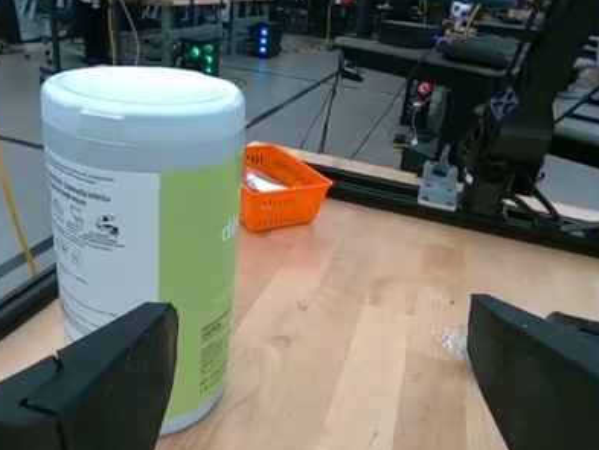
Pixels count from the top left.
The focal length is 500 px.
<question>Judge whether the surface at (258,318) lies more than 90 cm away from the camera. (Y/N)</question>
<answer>N</answer>
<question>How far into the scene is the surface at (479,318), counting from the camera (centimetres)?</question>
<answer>around 10.3 cm</answer>
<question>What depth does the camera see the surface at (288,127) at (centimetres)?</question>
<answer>around 357.2 cm</answer>
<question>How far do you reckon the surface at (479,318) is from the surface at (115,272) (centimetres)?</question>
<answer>around 19.9 cm</answer>
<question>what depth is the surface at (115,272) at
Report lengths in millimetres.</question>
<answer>around 251 mm</answer>
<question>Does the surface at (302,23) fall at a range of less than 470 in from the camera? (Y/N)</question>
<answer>Y</answer>
